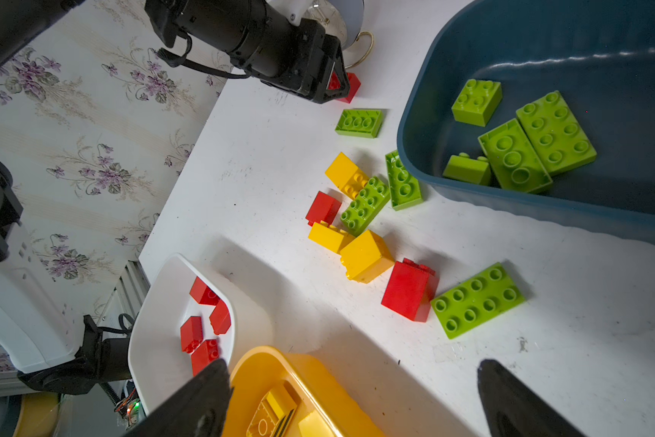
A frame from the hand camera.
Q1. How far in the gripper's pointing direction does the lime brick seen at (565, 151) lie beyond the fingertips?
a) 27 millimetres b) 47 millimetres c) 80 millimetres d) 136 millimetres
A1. d

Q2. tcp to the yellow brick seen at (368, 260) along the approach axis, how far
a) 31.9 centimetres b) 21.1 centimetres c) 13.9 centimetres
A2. c

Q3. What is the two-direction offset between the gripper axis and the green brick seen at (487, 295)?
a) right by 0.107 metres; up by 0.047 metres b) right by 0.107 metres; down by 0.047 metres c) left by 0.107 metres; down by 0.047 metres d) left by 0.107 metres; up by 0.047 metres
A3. b

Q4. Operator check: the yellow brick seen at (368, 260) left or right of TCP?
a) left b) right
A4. b

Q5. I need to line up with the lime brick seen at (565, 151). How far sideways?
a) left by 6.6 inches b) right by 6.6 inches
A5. b

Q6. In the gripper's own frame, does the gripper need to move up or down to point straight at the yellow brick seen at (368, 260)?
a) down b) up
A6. a

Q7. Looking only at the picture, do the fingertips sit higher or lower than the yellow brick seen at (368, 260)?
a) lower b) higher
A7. a

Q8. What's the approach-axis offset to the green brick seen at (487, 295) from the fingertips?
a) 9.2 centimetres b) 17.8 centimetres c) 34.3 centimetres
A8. a

